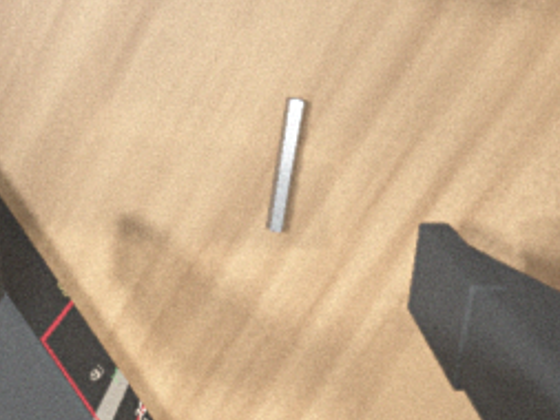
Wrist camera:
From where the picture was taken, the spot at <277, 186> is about 15 cm away.
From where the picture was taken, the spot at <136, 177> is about 15 cm away.
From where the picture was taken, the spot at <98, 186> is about 15 cm away.
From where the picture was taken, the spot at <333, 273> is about 16 cm away.
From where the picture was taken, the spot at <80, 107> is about 14 cm away.
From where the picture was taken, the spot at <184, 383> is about 17 cm away.
